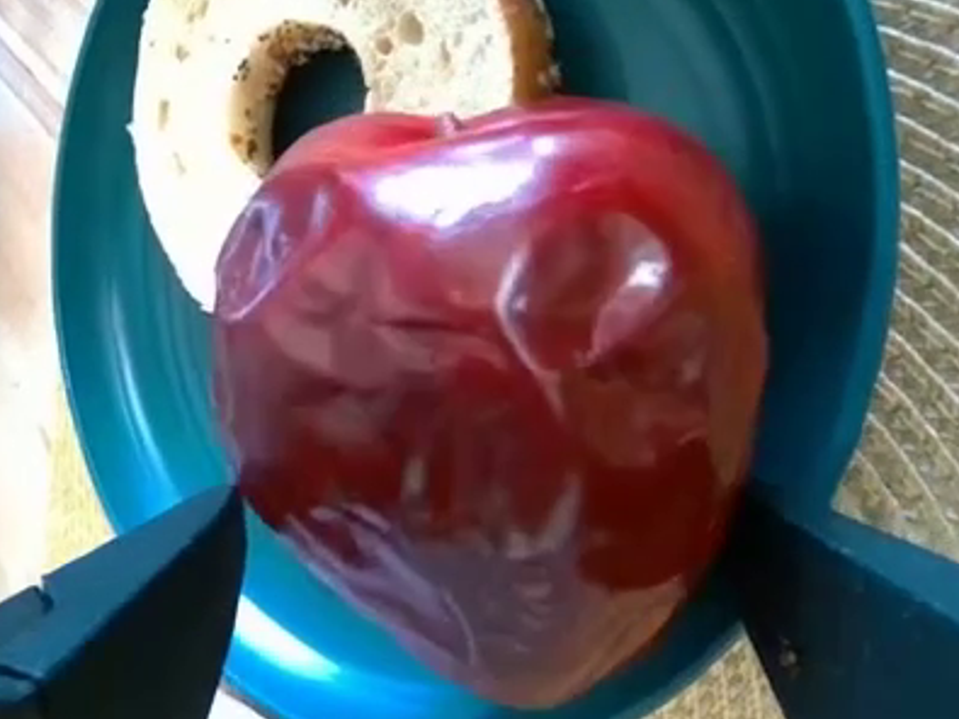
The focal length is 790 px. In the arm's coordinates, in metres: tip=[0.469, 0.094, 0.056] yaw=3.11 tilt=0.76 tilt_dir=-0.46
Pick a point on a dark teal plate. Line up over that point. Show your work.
Dark teal plate: pixel (717, 30)
Where the gripper would land: (489, 517)
Error right in the picture: about 0.015 m
Error up in the picture: about 0.074 m
Picture right, in the arm's axes = (cos(yaw), sin(yaw)) = (cos(3.11), sin(3.11)) = (-1.000, 0.032)
Picture up, in the arm's axes = (-sin(yaw), cos(yaw)) = (-0.032, -1.000)
Move = error right * picture right + error up * picture up = 0.015 * (-1.000, 0.032) + 0.074 * (-0.032, -1.000) = (-0.017, -0.074) m
Target = tip + move = (0.469, 0.094) + (-0.017, -0.074) = (0.452, 0.020) m
Length of the move = sqrt((-0.017)^2 + (-0.074)^2) = 0.076 m
Already lined up (within 0.02 m)? 0.076 >= 0.02, so no
